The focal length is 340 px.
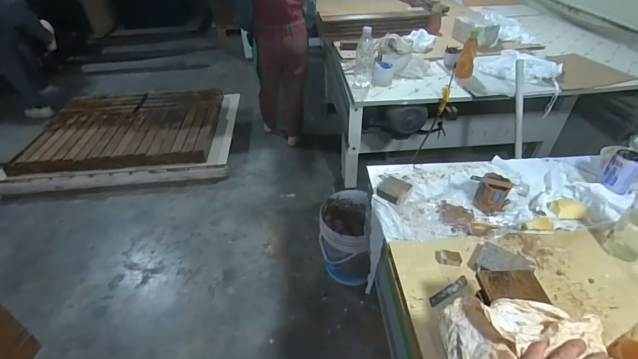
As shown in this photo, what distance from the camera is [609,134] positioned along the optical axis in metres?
1.535

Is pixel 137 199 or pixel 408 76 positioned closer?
pixel 408 76

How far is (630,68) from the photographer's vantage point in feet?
4.570

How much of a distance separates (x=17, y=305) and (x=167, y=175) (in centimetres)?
93.6

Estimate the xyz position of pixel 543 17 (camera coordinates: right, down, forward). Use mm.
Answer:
(1319, -952, 2005)

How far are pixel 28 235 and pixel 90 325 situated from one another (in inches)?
29.10

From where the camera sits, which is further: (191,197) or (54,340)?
(191,197)

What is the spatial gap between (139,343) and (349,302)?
2.994 ft

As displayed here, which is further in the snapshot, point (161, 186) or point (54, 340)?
point (161, 186)

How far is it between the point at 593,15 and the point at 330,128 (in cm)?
182.8

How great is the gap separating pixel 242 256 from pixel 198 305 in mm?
312

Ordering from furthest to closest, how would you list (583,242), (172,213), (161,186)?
1. (161,186)
2. (172,213)
3. (583,242)

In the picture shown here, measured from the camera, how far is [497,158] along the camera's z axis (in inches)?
36.90

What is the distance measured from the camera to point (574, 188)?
2.808 ft

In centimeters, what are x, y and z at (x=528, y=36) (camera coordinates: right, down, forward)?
(102.4, -69.7, 166.7)

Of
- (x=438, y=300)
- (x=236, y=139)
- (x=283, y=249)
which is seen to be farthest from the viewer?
(x=236, y=139)

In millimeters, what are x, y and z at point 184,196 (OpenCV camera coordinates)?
(-838, 104, 2118)

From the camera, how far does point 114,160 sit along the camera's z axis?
80.65 inches

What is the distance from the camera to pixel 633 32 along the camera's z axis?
5.165ft

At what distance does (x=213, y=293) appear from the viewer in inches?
63.17

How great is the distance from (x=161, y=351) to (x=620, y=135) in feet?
7.080

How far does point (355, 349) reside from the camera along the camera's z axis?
4.554 feet

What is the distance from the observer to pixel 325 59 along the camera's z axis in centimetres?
258.3
